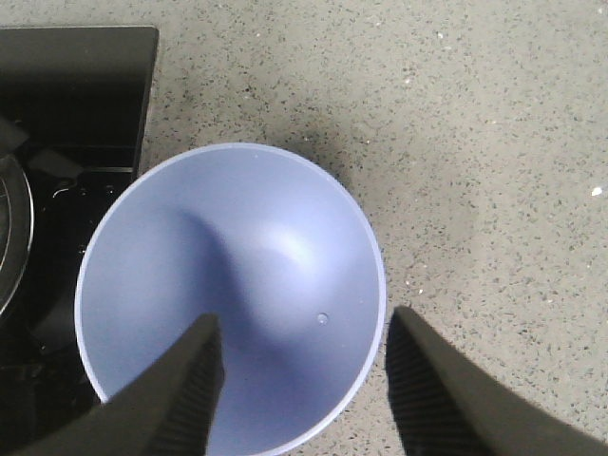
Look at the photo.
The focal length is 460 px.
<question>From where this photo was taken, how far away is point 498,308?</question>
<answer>27 centimeters.</answer>
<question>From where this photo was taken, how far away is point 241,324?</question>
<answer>28 centimeters.</answer>
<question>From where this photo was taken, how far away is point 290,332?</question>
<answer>27 centimeters.</answer>
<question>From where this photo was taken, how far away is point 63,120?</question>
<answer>33 centimeters.</answer>
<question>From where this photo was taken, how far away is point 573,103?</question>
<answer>30 centimeters.</answer>
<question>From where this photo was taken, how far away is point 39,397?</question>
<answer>29 centimeters.</answer>
